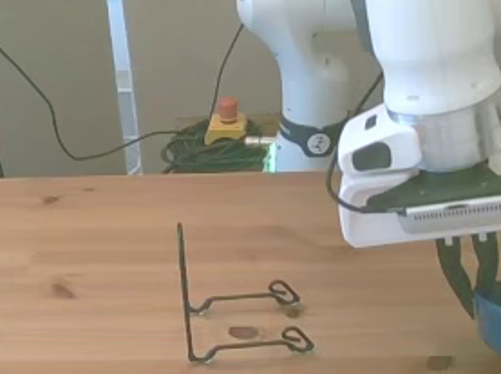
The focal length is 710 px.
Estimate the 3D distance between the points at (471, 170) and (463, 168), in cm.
0.5
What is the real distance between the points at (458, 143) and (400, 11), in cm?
10.7
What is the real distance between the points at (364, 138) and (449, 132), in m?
0.069
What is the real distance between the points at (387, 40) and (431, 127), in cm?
7.1
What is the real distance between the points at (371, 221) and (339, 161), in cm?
6.8
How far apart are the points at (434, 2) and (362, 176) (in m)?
0.150
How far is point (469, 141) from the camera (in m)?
0.517
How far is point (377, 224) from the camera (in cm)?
60.1
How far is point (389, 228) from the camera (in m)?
0.600
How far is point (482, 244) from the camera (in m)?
0.594
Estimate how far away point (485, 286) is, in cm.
61.6
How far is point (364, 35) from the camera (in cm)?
55.8
